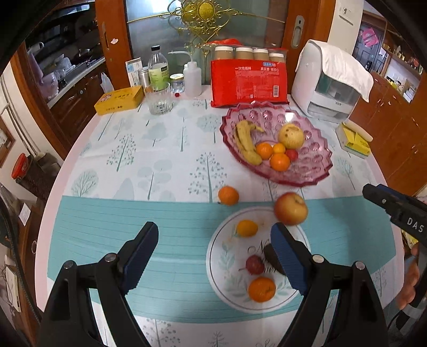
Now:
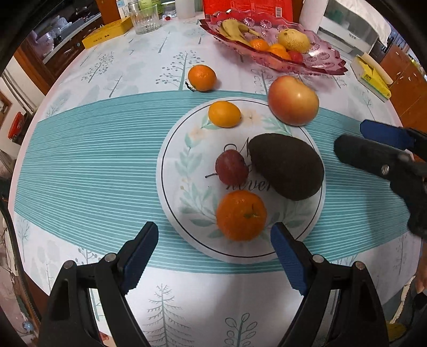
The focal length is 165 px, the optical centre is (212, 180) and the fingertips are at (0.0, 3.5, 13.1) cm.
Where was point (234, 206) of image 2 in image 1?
[257, 286]
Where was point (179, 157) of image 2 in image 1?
[220, 259]
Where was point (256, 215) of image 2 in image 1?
[270, 290]
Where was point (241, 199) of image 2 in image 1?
[261, 282]
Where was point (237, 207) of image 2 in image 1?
[261, 287]
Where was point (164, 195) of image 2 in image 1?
[214, 283]
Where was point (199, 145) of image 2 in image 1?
[232, 249]
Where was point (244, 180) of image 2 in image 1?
[262, 271]
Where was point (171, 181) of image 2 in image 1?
[217, 274]
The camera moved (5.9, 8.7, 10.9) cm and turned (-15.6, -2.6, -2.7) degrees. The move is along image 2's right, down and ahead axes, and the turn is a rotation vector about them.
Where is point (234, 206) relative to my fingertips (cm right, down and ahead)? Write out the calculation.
Same point in image 1: (257, 286)
Lens distortion: too large to triangulate
Estimated depth ≈ 13.1 cm
Right of the camera = (x − centre x) × depth ÷ focal length = (234 − 212) × 13.1 ÷ 165 = 1.7 cm
Down from the camera = (y − centre y) × depth ÷ focal length = (206 − 180) × 13.1 ÷ 165 = 2.1 cm
Offset = (right, down, depth) − fingertips = (1.7, 2.1, 13.1) − (0.0, 3.5, 13.1) = (1.7, -1.4, 0.0) cm
Between the fingers? maybe
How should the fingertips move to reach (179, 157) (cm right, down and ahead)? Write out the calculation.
Same point in image 1: (220, 259)
Lens distortion: too large to triangulate
Estimated depth ≈ 18.0 cm
Right of the camera = (x − centre x) × depth ÷ focal length = (179 − 212) × 18.0 ÷ 165 = -3.6 cm
Down from the camera = (y − centre y) × depth ÷ focal length = (157 − 180) × 18.0 ÷ 165 = -2.5 cm
Offset = (right, down, depth) − fingertips = (-3.6, -2.5, 18.0) − (0.0, 3.5, 13.1) = (-3.6, -6.0, 4.9) cm
Between the fingers? no
